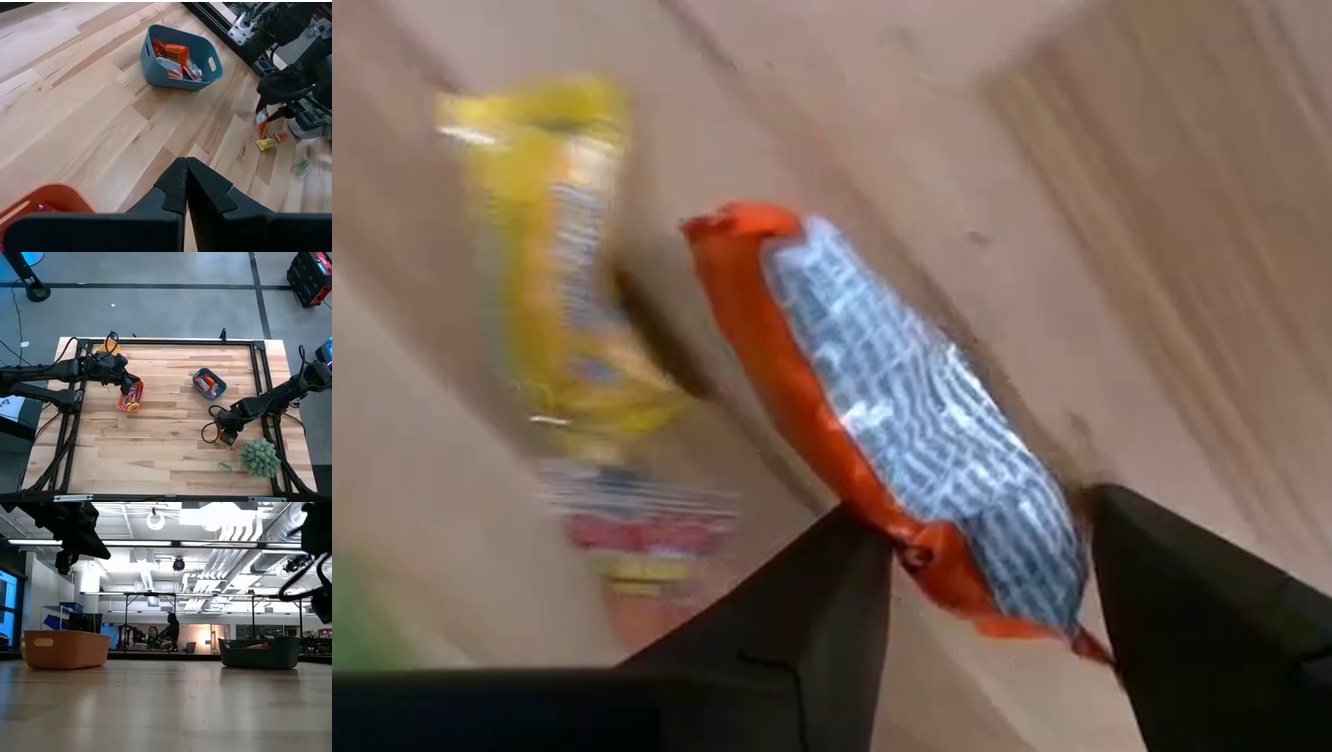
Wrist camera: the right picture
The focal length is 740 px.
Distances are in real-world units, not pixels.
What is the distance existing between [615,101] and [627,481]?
0.06 metres

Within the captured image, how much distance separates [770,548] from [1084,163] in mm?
82

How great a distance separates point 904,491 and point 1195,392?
0.04 meters

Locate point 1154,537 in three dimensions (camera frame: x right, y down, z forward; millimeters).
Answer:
(38, 19, 82)

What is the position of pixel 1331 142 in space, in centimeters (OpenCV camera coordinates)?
(5.8, -2.8, 8.0)

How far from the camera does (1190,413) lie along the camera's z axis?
0.10 metres

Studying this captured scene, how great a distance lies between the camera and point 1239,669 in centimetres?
6.1

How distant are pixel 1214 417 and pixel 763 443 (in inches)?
2.70

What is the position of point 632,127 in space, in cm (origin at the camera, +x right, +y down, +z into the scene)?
(-2.7, -3.4, 10.6)

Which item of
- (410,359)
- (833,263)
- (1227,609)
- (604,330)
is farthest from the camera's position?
(410,359)

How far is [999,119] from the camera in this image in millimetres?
91

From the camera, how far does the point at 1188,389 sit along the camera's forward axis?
0.318 ft

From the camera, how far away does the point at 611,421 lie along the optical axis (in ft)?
0.40

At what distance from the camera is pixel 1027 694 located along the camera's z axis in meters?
0.13

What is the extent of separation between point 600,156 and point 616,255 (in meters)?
0.01

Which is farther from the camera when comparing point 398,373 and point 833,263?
point 398,373

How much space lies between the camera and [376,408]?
0.14 m

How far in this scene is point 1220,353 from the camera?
0.09 m

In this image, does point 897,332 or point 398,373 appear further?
point 398,373

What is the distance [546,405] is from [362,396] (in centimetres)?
4.3

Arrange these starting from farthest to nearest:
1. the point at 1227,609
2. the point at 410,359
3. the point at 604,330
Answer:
1. the point at 410,359
2. the point at 604,330
3. the point at 1227,609

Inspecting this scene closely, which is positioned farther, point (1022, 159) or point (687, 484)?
point (687, 484)

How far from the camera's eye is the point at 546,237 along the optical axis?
0.358 ft
